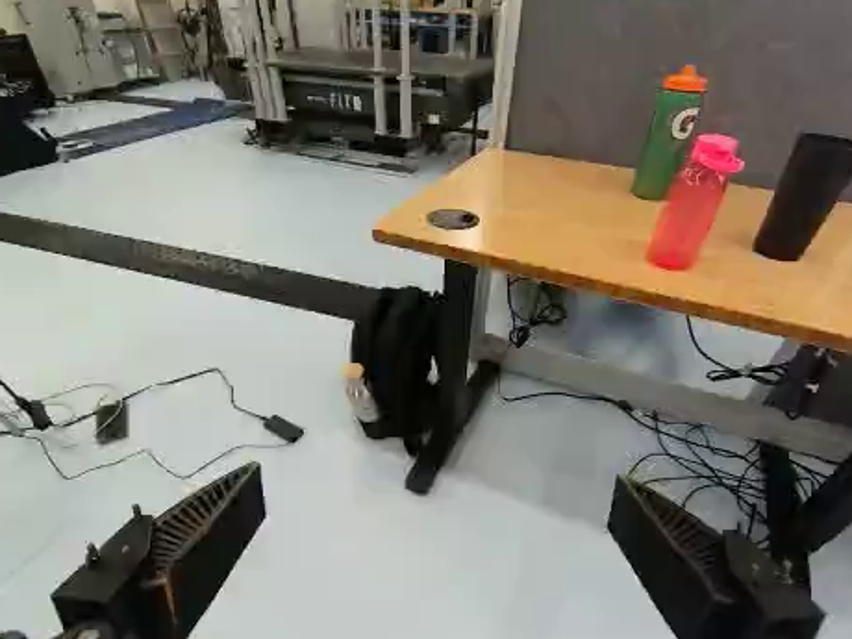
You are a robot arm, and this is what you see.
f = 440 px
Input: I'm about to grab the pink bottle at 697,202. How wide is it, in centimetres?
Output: 7.2 centimetres.
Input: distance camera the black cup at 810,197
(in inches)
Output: 24.8 inches.
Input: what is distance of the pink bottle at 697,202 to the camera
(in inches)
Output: 23.4 inches.
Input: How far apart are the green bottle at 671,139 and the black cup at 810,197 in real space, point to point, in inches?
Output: 10.9 inches.
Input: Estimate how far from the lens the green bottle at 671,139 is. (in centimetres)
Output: 81.2 centimetres.
